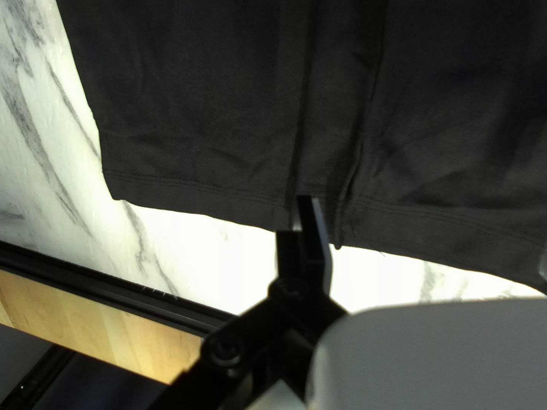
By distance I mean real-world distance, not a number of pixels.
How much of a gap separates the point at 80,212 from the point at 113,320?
141 millimetres

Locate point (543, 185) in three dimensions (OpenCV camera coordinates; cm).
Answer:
(11.5, -0.8, 18.0)

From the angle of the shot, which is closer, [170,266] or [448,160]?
[448,160]

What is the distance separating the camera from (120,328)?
1.267ft

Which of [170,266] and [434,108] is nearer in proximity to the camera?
[434,108]

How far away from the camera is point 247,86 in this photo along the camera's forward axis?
0.634ft

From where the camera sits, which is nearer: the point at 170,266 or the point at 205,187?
the point at 205,187

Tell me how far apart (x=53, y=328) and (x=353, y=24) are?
426 mm

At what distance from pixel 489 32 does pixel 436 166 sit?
0.191ft

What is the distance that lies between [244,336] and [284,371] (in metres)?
0.017

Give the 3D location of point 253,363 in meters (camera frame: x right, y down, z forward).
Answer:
(-0.005, 0.035, 0.091)

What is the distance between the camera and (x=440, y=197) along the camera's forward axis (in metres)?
0.197

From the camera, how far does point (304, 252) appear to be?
11.1 cm

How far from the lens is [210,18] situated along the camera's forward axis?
180 mm

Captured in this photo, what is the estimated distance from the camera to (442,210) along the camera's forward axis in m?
0.200

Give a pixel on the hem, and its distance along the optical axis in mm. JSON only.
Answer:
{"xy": [228, 199], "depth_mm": 237}

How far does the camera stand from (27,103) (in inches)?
9.58

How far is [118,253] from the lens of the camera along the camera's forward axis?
0.995ft
